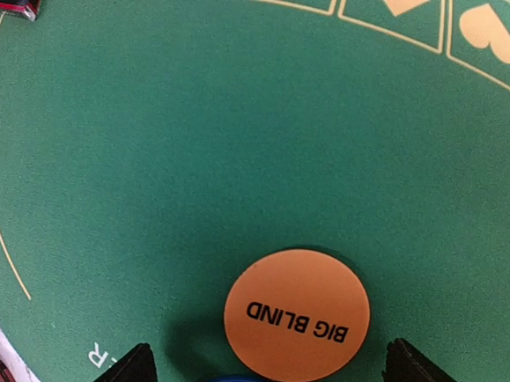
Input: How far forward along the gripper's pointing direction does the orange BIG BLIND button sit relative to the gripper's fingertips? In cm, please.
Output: 1.1
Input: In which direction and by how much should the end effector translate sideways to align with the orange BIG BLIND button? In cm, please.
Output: right by 0.9
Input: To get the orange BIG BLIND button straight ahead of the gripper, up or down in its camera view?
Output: up
